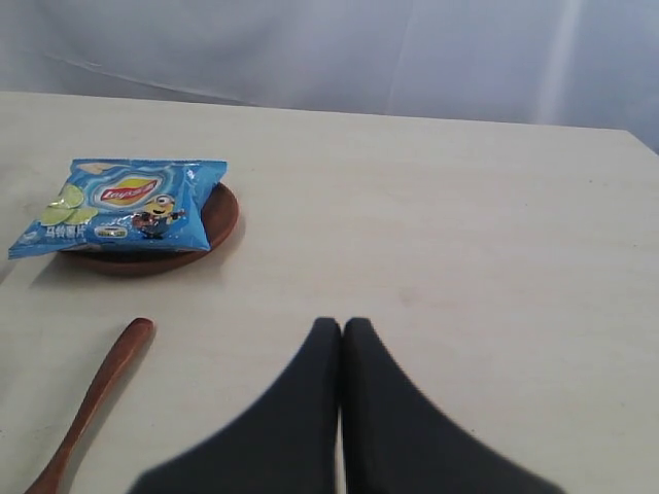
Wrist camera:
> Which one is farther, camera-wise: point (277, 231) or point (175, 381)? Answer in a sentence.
The more distant is point (277, 231).
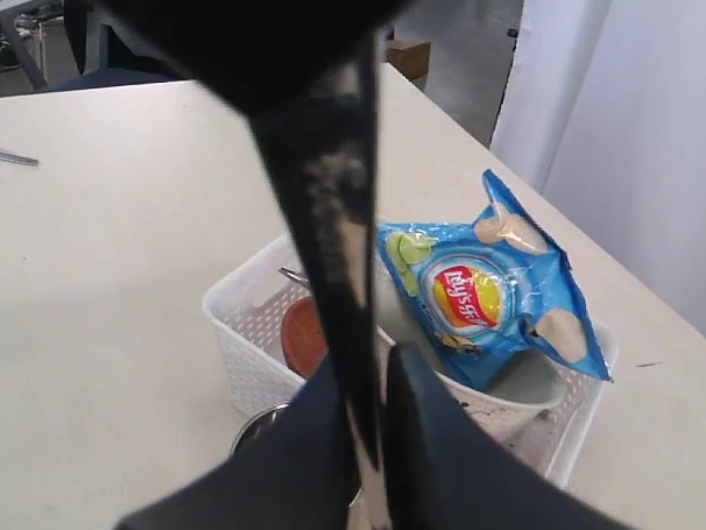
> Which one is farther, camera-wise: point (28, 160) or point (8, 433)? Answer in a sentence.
The more distant is point (28, 160).
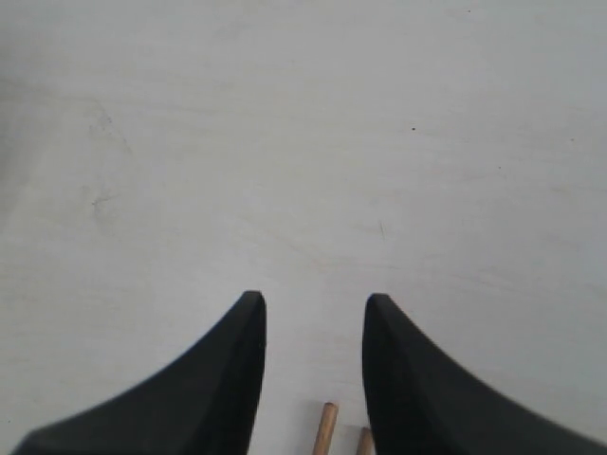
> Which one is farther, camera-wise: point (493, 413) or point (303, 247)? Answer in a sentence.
The more distant is point (303, 247).
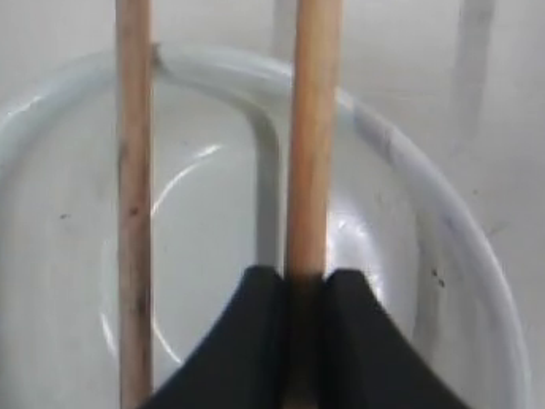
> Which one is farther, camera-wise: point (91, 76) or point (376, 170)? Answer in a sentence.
The more distant is point (376, 170).
